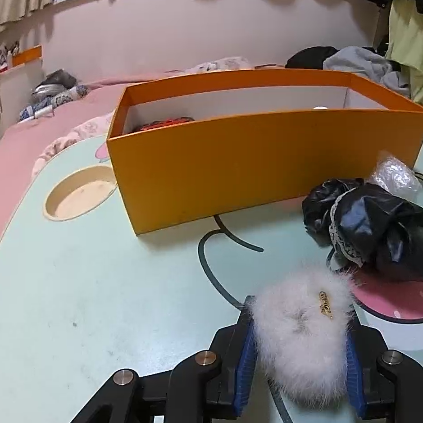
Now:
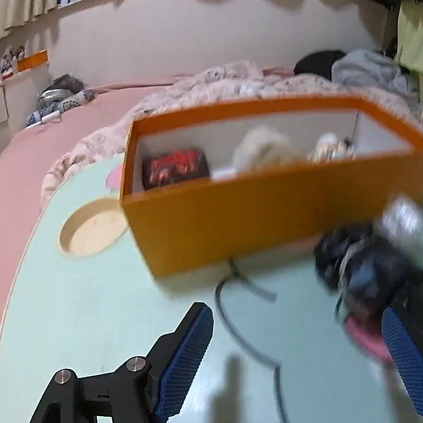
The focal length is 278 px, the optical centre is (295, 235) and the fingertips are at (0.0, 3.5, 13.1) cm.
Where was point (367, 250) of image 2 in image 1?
[358, 191]
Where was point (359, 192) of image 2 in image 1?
[349, 147]
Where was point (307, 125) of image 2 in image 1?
[297, 97]
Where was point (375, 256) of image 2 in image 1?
[367, 195]
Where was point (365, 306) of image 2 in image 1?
[359, 248]
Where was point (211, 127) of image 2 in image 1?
[202, 96]
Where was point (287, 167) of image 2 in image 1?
[278, 111]
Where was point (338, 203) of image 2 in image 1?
[328, 161]
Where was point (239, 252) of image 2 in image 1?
[225, 209]
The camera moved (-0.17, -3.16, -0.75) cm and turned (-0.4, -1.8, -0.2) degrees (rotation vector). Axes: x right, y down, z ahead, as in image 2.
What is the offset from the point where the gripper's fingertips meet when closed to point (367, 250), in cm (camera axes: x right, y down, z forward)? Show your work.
Match in image 1: (358, 191)
Lens distortion: small
With the camera's turn undone = (358, 191) rotated by (0.4, 1.8, 0.2) degrees = (367, 189)
Parallax in y = 189 - 250 = -61 px
Pixels from centre = 189 - 235 = -46 px
Depth = (focal length * move down - pixels from centre * move ahead) / parallax = (278 * (-3.16) - (-46) * (-0.75)) / (-61) = (-878.48 - 34.5) / (-61) = -912.98 / (-61) = 15.0 cm
Right of the camera = (x - centre x) * depth / focal length = (367 - 295) * 15.0 / 278 = 3.9 cm
Down from the camera = (y - centre y) * depth / focal length = (250 - 235) * 15.0 / 278 = 0.8 cm
From the fingertips = (right, down, depth) - fingertips = (3.9, 0.8, 15.0) - (0.0, 3.5, 13.1) = (3.9, -2.7, 1.9) cm
Between the fingers? no
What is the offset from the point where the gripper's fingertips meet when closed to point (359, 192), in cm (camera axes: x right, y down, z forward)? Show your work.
Match in image 1: (349, 147)
Lens distortion: small
With the camera's turn undone = (349, 147) rotated by (0.4, 1.8, 0.2) degrees = (359, 144)
Parallax in y = 144 - 192 = -48 px
Pixels from centre = 144 - 235 = -91 px
Depth = (focal length * move down - pixels from centre * move ahead) / parallax = (278 * (-3.16) - (-91) * (-0.75)) / (-48) = (-878.48 - 68.25) / (-48) = -946.73 / (-48) = 19.7 cm
Right of the camera = (x - centre x) * depth / focal length = (359 - 295) * 19.7 / 278 = 4.5 cm
Down from the camera = (y - centre y) * depth / focal length = (192 - 235) * 19.7 / 278 = -3.0 cm
From the fingertips = (right, down, depth) - fingertips = (4.5, -3.0, 19.7) - (0.0, 3.5, 13.1) = (4.5, -6.5, 6.6) cm
Between the fingers? no
